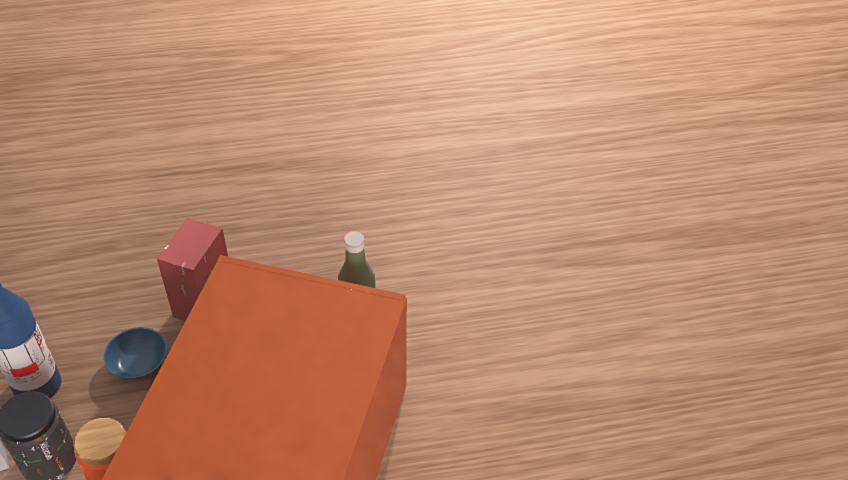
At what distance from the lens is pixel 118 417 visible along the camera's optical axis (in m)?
1.584

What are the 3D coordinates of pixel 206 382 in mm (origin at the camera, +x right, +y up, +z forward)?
(-295, -194, 1358)

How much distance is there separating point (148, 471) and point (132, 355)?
425 mm

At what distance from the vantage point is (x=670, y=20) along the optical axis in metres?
2.308

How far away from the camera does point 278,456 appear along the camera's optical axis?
4.214 ft

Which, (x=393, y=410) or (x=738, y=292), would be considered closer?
(x=393, y=410)

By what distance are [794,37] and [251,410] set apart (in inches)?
62.35

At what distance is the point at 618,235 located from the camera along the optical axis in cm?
185.9

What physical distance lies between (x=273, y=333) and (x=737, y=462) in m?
0.741

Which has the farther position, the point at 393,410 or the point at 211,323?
the point at 393,410

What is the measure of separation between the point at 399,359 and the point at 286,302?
19.4 cm

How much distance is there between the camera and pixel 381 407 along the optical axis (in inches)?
56.54

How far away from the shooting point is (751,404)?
161.7cm

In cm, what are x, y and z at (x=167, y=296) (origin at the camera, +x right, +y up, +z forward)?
(-42.9, -9.5, 167.4)

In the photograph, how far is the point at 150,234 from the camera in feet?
6.048

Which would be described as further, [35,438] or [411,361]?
[411,361]

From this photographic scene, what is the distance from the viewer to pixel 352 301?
4.772ft
